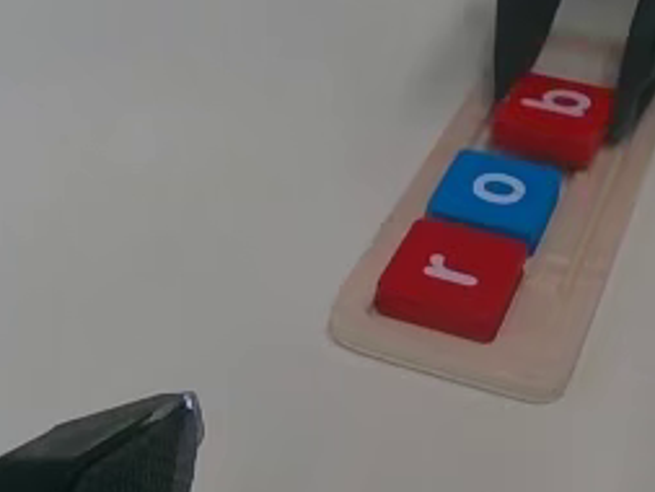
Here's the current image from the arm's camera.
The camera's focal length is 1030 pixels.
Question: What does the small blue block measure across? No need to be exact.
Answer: 3 centimeters

